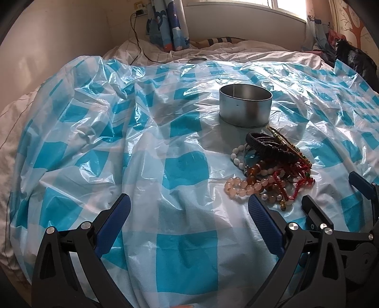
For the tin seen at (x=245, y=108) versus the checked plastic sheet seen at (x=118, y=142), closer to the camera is the tin.
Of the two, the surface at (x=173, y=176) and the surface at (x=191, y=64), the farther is the surface at (x=191, y=64).
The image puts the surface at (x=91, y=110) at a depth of 26 cm.
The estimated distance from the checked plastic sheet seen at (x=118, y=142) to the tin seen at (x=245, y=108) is 22 cm.
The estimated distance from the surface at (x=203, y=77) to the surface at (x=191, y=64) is 22 cm.
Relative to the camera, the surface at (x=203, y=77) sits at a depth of 44 cm.
